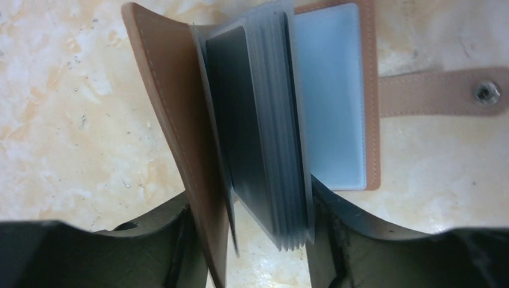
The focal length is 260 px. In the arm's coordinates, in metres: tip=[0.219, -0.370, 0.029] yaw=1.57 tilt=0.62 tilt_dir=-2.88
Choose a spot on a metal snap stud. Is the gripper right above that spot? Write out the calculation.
Metal snap stud: pixel (487, 92)
Where the gripper would land: (258, 177)
Error right in the picture ≈ 0.114 m
Error up in the picture ≈ 0.049 m
Picture right, in the arm's axes = (cos(yaw), sin(yaw)) = (cos(1.57), sin(1.57)) = (0.001, 1.000)
Picture up, in the arm's axes = (-sin(yaw), cos(yaw)) = (-1.000, 0.001)
Move = error right · picture right + error up · picture up = 0.114 · (0.001, 1.000) + 0.049 · (-1.000, 0.001) = (-0.049, 0.114) m
Goal = tip + move = (0.219, -0.370) + (-0.049, 0.114) = (0.170, -0.256) m
Length of the move = √((-0.049)² + 0.114²) = 0.124 m
Lined up (within 0.02 m)? 0.124 ≥ 0.02, so no
